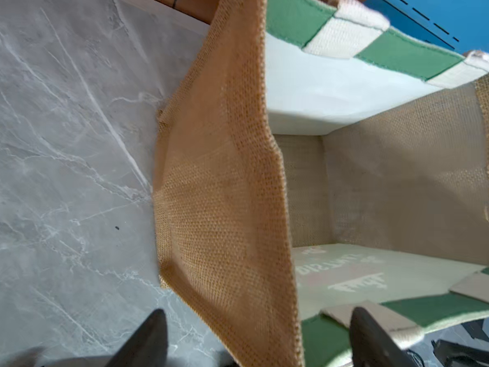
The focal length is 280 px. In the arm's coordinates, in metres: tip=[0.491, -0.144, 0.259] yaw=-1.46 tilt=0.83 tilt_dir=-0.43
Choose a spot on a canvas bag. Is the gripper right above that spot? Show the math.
Canvas bag: at (378, 206)
Spot straight below the gripper: (153, 262)
Error right in the picture ≈ 0.236 m
Error up in the picture ≈ 0.058 m
Picture right, in the arm's axes = (cos(yaw), sin(yaw)) = (cos(-1.46), sin(-1.46)) = (0.111, -0.994)
Picture up, in the arm's axes = (-sin(yaw), cos(yaw)) = (0.994, 0.111)
Move = error right * picture right + error up * picture up = 0.236 * (0.111, -0.994) + 0.058 * (0.994, 0.111) = (0.084, -0.228) m
Target = tip + move = (0.491, -0.144) + (0.084, -0.228) = (0.575, -0.372) m
Distance to move = sqrt(0.084^2 + (-0.228)^2) = 0.243 m
Lined up (within 0.02 m)? 0.243 >= 0.02, so no
